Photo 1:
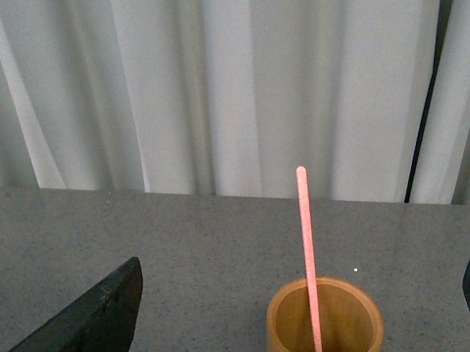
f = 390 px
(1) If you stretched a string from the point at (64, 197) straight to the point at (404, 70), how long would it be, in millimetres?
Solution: about 578 millimeters
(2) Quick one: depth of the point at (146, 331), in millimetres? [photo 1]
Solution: about 433 millimeters
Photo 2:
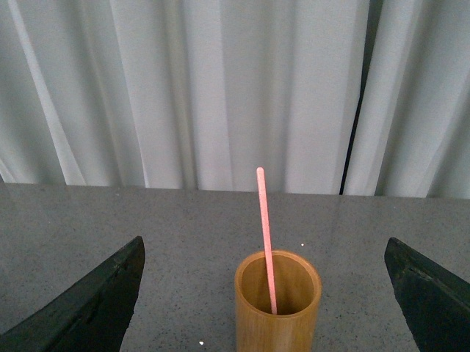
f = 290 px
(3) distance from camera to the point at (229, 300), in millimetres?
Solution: about 411 millimeters
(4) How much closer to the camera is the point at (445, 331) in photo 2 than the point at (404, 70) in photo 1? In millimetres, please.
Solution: 438 millimeters
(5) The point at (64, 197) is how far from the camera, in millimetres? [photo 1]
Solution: about 690 millimeters
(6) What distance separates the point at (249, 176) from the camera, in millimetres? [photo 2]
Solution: about 646 millimeters
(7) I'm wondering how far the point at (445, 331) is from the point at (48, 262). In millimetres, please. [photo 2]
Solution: about 553 millimeters
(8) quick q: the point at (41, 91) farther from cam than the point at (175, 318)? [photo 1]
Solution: yes
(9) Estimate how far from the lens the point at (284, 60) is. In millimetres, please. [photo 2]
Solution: about 515 millimeters
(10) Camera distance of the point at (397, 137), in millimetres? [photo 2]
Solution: about 607 millimeters
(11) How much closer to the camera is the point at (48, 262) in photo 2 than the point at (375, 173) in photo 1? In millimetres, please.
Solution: 125 millimeters
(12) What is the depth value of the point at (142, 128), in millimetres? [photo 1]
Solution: about 619 millimeters
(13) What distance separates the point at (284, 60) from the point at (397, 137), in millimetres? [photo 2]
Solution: about 294 millimeters
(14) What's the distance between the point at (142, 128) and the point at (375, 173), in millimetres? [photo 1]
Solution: about 371 millimeters
